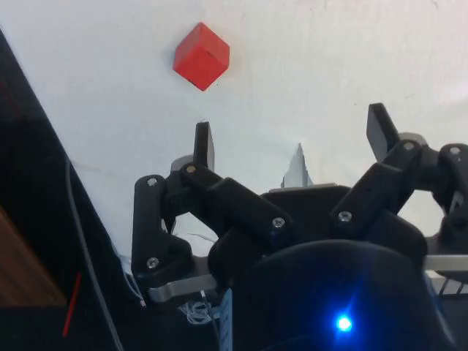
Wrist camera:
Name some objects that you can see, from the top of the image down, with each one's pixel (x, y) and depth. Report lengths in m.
- red cube: [202, 56]; 0.527 m
- brown wooden board: [24, 281]; 1.305 m
- red stick: [72, 303]; 1.390 m

